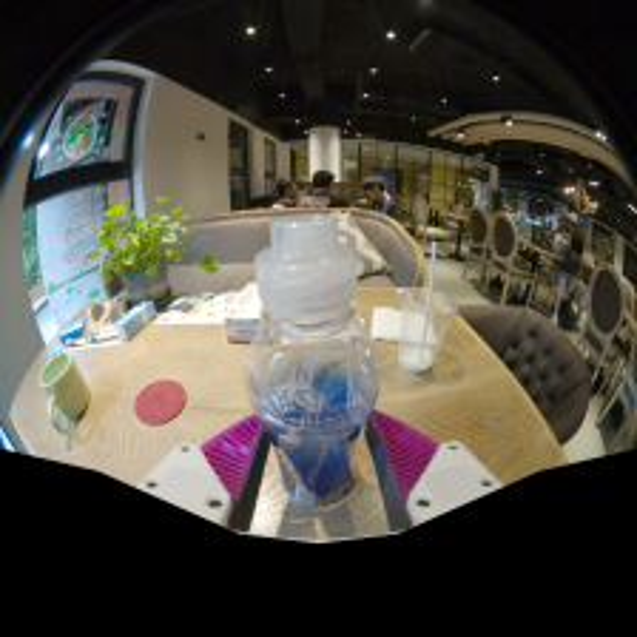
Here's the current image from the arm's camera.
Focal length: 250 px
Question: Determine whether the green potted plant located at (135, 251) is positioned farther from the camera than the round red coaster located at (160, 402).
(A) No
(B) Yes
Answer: (B)

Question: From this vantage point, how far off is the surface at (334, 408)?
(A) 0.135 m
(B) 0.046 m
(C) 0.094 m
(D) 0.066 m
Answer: (C)

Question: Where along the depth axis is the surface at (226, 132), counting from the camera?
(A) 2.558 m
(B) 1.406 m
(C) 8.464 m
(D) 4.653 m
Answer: (A)

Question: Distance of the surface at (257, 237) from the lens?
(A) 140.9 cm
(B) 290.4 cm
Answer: (A)

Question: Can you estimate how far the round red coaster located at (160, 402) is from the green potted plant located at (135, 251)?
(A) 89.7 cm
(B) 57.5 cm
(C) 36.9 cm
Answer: (C)

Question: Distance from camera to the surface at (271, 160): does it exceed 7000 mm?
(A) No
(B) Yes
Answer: (A)

